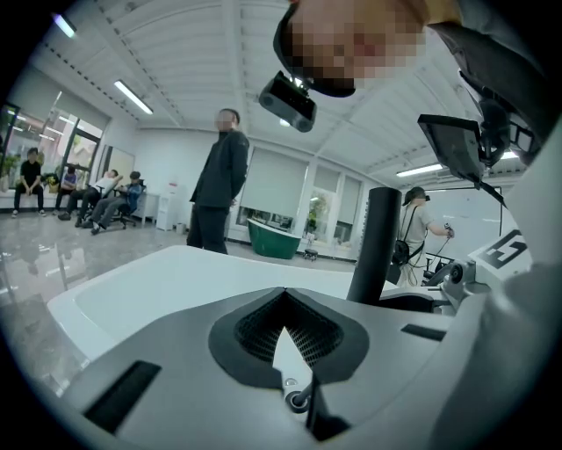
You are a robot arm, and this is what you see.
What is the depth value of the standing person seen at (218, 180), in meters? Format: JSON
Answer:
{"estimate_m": 0.941}
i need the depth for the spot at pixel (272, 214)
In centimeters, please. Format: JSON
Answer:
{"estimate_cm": 344.7}
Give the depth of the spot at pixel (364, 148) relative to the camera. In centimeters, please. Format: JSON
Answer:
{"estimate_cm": 258.9}
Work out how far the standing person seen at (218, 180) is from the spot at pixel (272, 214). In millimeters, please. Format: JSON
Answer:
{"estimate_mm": 2519}
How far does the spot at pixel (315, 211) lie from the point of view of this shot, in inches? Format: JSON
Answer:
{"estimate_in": 142.3}
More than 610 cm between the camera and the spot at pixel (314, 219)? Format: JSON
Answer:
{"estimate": false}
